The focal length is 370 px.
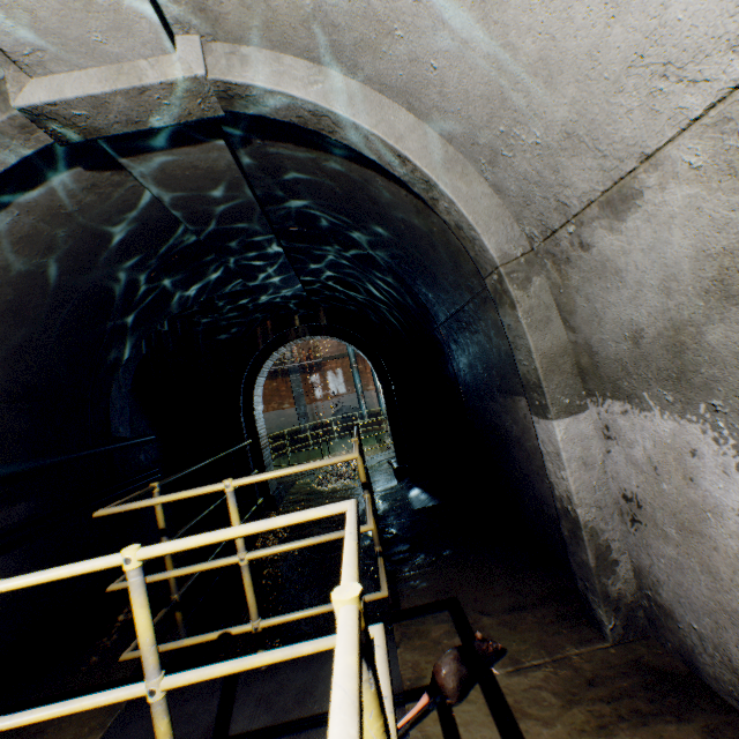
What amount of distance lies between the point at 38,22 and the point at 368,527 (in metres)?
3.30

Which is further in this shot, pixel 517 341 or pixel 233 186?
pixel 233 186

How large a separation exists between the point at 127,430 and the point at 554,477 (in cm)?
527

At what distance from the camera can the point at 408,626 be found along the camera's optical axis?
255 centimetres

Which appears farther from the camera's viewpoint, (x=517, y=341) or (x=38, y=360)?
(x=38, y=360)

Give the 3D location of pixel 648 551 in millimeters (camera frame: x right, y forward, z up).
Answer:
(1433, 1899, -935)

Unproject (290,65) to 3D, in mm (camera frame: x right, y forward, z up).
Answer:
(-462, 2158, 1777)

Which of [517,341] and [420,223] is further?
[420,223]

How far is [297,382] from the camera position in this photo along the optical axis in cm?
2334

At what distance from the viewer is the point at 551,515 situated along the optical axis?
2.92m

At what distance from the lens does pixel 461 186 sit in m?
2.15

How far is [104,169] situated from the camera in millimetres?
2957

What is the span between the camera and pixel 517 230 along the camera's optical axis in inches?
84.7

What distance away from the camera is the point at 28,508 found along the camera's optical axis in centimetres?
350

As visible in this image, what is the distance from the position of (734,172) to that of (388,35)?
160 cm

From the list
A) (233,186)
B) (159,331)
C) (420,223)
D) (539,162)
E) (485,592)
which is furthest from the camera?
(159,331)

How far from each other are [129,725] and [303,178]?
4.20 m

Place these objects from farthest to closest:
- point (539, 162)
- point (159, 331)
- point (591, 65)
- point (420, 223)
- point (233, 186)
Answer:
1. point (159, 331)
2. point (233, 186)
3. point (420, 223)
4. point (539, 162)
5. point (591, 65)

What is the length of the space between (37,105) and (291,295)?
519cm

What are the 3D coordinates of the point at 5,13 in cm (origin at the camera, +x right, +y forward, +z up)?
(-171, 174, 167)

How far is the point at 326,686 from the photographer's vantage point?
2.20 m

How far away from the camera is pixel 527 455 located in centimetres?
312

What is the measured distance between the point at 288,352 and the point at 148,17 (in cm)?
2085
